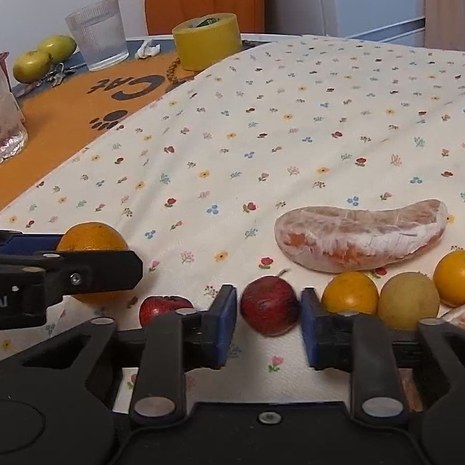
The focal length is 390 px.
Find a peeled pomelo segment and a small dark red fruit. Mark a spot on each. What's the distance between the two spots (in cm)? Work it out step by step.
Peeled pomelo segment: at (363, 236), depth ≈ 16.7 cm
Small dark red fruit: at (270, 305), depth ≈ 14.9 cm
Gap in the image plane ≈ 4.8 cm
Depth gap = 16.7 − 14.9 = 1.8 cm
Total distance = √(gap in the image plane² + depth gap²) = √(4.8² + 1.8²) = 5.1 cm
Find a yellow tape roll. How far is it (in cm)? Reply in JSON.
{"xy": [207, 39], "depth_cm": 40.7}
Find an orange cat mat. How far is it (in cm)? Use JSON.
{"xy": [66, 130], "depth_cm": 37.8}
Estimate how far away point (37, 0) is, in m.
0.88
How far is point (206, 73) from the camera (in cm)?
35.9
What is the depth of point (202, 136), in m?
0.30
